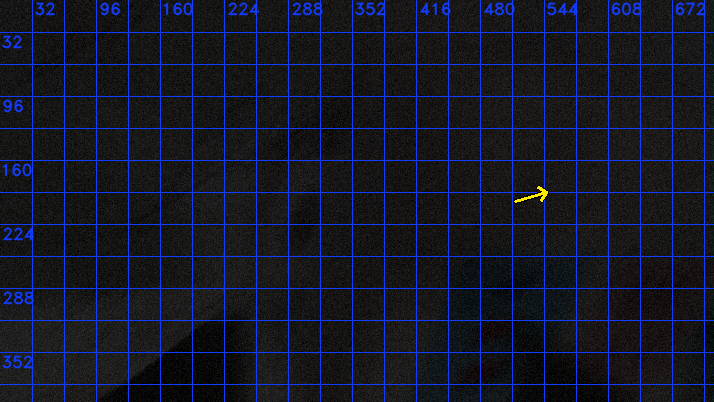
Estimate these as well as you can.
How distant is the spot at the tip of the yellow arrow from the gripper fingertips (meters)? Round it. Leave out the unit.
0.04
